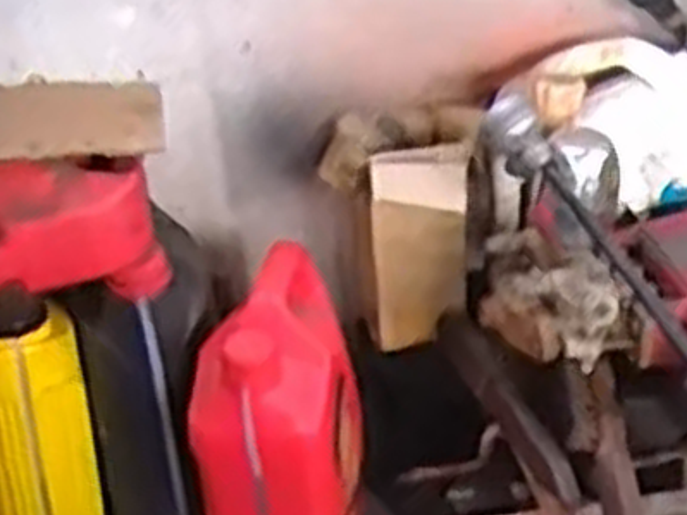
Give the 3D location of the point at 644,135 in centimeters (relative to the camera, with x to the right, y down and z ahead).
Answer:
(28.2, -11.5, 120.2)

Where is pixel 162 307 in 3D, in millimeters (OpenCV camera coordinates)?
(-145, 40, 1099)

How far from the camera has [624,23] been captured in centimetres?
120.6

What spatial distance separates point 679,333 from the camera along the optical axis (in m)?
1.047

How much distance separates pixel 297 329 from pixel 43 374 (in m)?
0.207

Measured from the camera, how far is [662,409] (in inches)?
42.98

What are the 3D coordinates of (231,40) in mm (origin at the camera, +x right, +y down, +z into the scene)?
(-94, -188, 1153)

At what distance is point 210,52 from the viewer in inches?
45.62

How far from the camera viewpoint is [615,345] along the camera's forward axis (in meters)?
1.079

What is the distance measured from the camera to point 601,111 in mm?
1191

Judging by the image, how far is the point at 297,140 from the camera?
1.220 metres

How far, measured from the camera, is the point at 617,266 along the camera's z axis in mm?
1052

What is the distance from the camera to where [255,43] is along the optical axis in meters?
1.160
